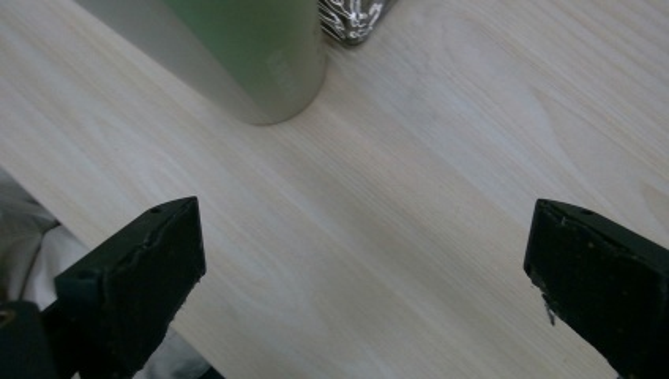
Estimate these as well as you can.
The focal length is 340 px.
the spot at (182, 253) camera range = 8.0 cm.
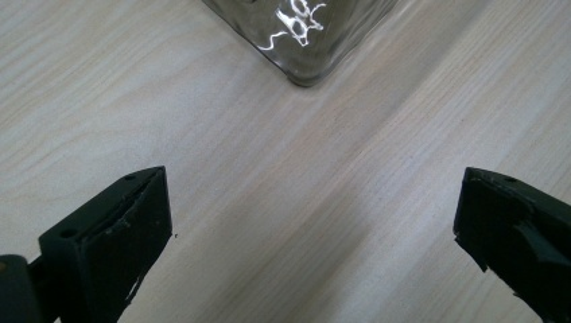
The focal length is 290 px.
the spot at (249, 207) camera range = 13.2 cm.
